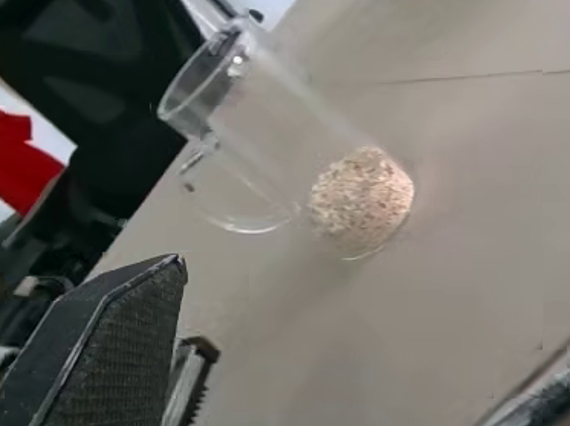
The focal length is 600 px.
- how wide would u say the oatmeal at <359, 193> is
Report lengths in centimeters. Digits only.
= 5.1
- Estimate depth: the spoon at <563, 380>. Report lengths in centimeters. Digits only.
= 7.8
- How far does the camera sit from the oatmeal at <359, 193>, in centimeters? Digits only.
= 29.8
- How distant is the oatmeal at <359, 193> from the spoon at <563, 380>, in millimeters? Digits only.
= 224
